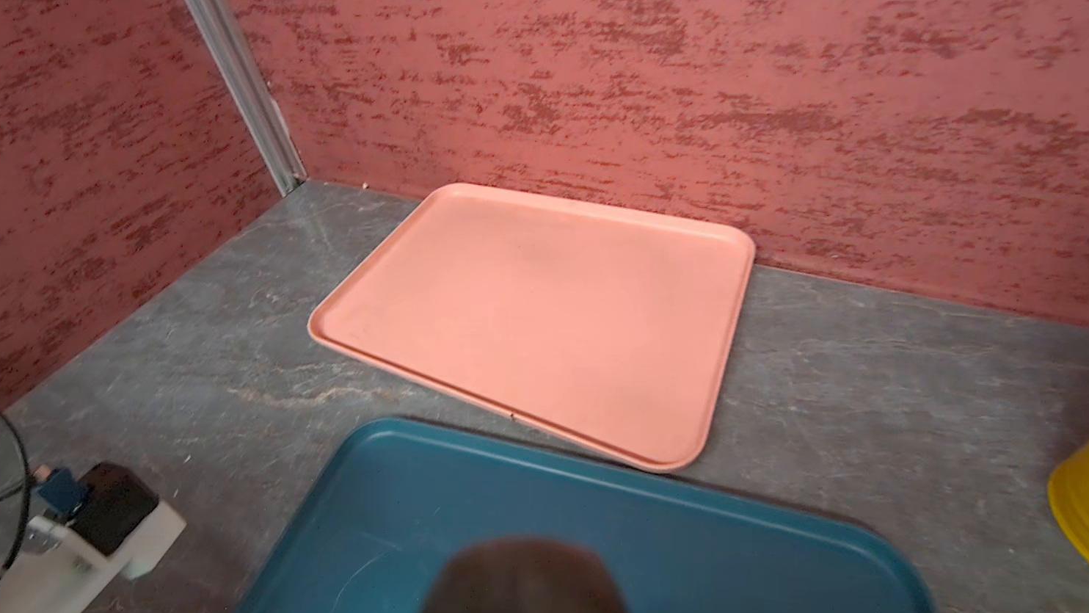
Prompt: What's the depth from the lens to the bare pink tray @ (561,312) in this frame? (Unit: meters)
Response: About 0.46 meters

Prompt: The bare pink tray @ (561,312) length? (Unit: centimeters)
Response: About 38 centimeters

